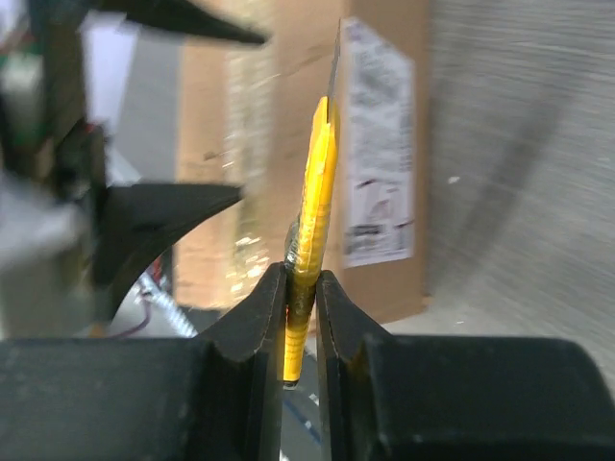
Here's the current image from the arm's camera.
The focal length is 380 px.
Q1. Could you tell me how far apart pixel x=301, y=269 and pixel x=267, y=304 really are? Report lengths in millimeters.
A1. 28 mm

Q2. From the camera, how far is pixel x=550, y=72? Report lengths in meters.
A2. 0.219 m

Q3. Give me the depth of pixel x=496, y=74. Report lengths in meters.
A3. 0.239 m

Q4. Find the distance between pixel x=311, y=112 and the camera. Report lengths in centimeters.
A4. 20.4 cm

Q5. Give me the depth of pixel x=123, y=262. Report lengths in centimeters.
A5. 16.7 cm

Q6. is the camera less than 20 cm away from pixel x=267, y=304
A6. Yes

